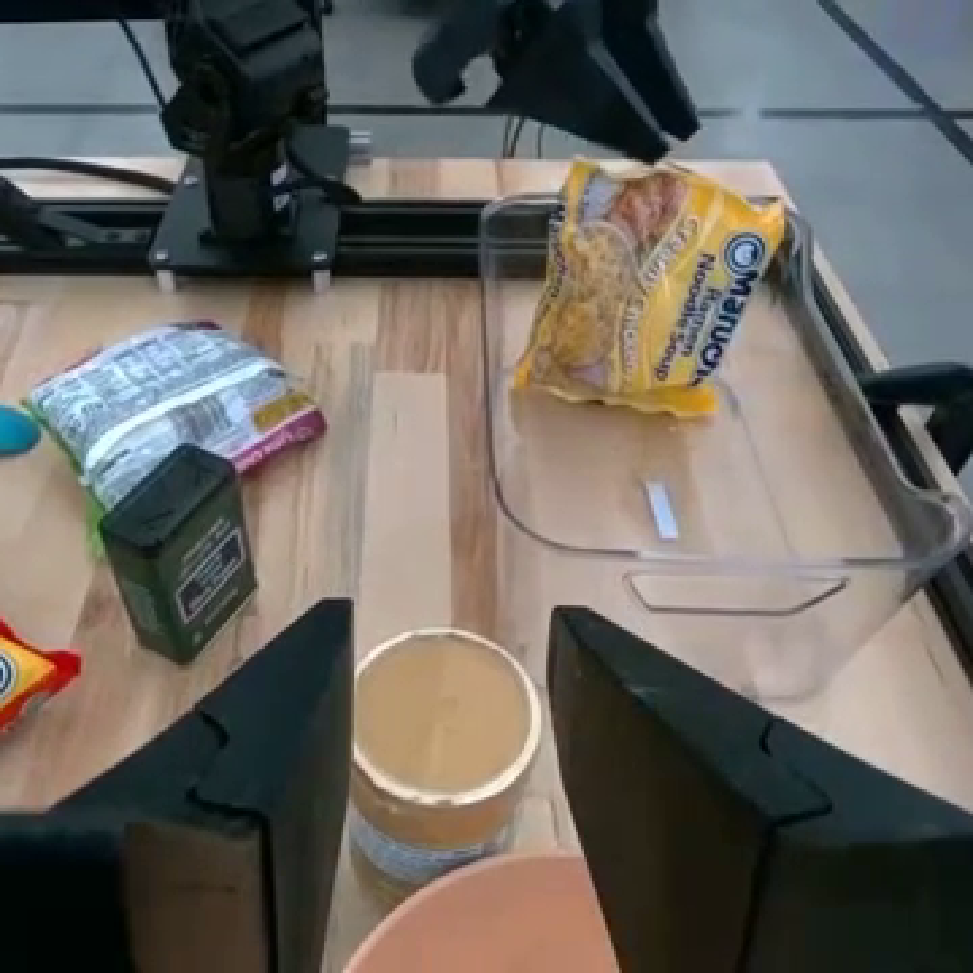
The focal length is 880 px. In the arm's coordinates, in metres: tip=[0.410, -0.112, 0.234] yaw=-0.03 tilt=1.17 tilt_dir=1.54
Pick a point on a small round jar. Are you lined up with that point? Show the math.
Small round jar: pixel (441, 731)
Spot straight below the gripper: below the picture
Gap right in the picture ≈ 0.009 m
Gap up in the picture ≈ 0.068 m
Picture right, in the arm's axes = (cos(yaw), sin(yaw)) = (cos(-0.03), sin(-0.03)) = (1.000, -0.030)
Picture up, in the arm's axes = (-sin(yaw), cos(yaw)) = (0.030, 1.000)
Move = gap right × picture right + gap up × picture up = 0.009 × (1.000, -0.030) + 0.068 × (0.030, 1.000) = (0.011, 0.068) m
Goal = tip + move = (0.410, -0.112) + (0.011, 0.068) = (0.421, -0.044) m
Length of the move = √(0.011² + 0.068²) = 0.069 m
Lined up (within 0.02 m)? 0.069 ≥ 0.02, so no
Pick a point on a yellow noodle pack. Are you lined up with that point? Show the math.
Yellow noodle pack: pixel (644, 250)
Spot straight below the gripper: below the picture
Gap right in the picture ≈ 0.130 m
Gap up in the picture ≈ 0.349 m
Picture right, in the arm's axes = (cos(yaw), sin(yaw)) = (cos(-0.03), sin(-0.03)) = (1.000, -0.030)
Picture up, in the arm's axes = (-sin(yaw), cos(yaw)) = (0.030, 1.000)
Move = gap right × picture right + gap up × picture up = 0.130 × (1.000, -0.030) + 0.349 × (0.030, 1.000) = (0.140, 0.345) m
Goal = tip + move = (0.410, -0.112) + (0.140, 0.345) = (0.550, 0.233) m
Length of the move = √(0.140² + 0.345²) = 0.372 m
Lined up (within 0.02 m)? 0.372 ≥ 0.02, so no
